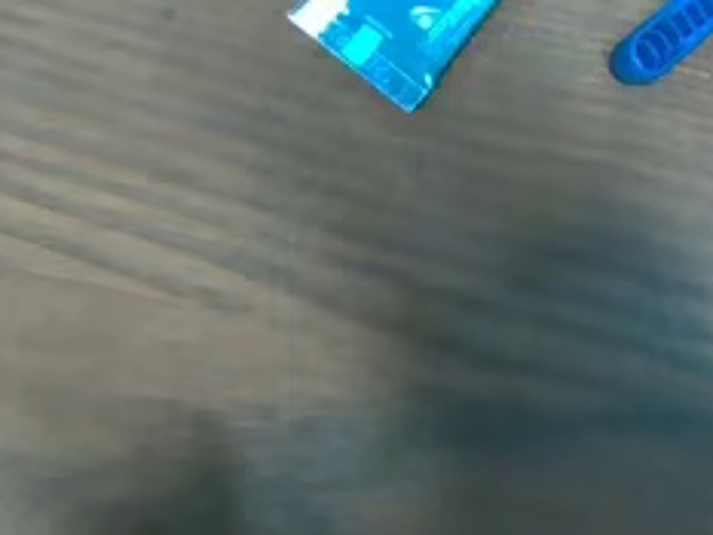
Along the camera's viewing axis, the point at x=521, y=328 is 18.7 centimeters out.
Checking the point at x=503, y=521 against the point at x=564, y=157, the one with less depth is the point at x=503, y=521.
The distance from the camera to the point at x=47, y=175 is 20.1 centimeters.
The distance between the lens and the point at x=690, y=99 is 20.8 centimeters.
